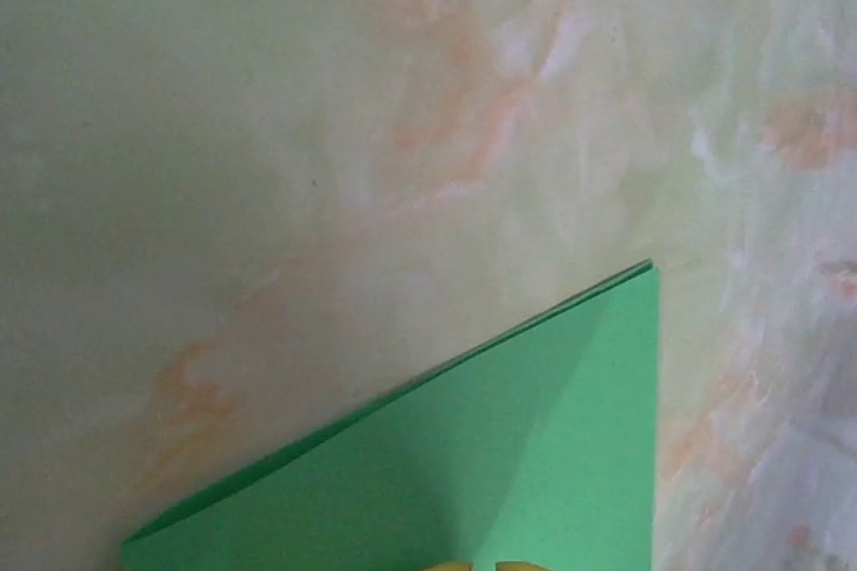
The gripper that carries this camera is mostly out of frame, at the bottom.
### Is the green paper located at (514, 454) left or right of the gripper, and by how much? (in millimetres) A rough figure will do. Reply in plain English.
I'd say 5 mm to the right.

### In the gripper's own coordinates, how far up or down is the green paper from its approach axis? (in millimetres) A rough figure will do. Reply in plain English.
Just 8 mm up.

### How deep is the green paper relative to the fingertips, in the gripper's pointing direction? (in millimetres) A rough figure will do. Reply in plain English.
13 mm or so.

